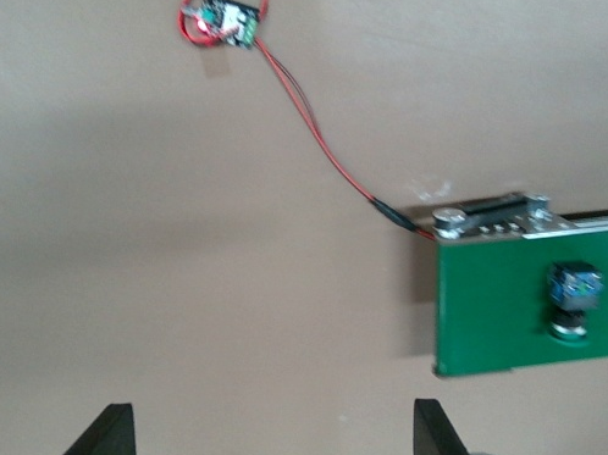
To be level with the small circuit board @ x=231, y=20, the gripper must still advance 0.269 metres.
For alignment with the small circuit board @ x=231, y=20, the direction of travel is left.
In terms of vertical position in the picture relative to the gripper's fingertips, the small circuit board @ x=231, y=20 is further up.
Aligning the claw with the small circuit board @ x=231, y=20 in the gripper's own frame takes 0.056 metres left and 0.227 metres up.
